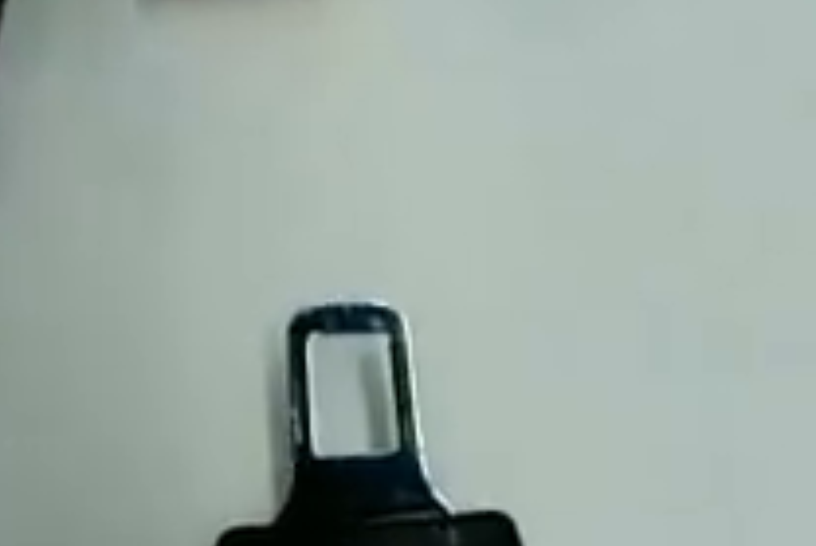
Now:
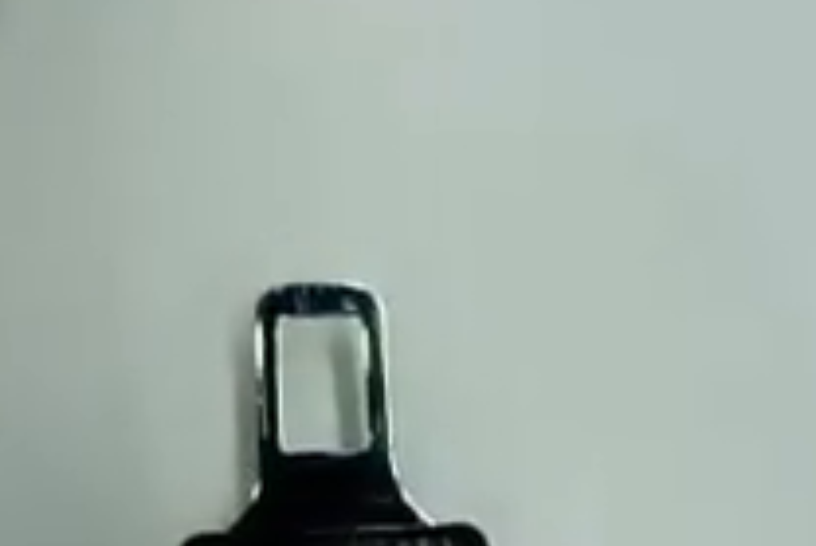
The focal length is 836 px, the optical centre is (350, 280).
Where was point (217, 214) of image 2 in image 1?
[238, 443]
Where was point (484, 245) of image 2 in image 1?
[528, 465]
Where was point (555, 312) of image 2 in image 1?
[607, 534]
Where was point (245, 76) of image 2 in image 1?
[264, 286]
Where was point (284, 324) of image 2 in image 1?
moved
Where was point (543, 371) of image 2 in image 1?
out of view
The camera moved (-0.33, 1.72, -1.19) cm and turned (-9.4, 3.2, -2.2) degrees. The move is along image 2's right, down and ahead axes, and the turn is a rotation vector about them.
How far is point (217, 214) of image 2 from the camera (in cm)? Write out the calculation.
Match in image 1: (238, 443)
Lens distortion: small
With the camera's turn undone = (238, 443) rotated by (9.4, -3.2, 2.2) degrees = (189, 299)
Shift in y = 299 - 214 = 85 px
Pixels from centre = 299 - 280 = 19 px
Depth = (focal length * move down - pixels from centre * move ahead) / shift = (836 * 1.72 - 19 * (-1.19)) / 85 = (1437.92 - (-22.61)) / 85 = 1460.53 / 85 = 17.2 cm
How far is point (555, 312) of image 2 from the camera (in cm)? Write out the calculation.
Match in image 1: (607, 534)
Lens distortion: too large to triangulate
Estimated depth: about 16.0 cm
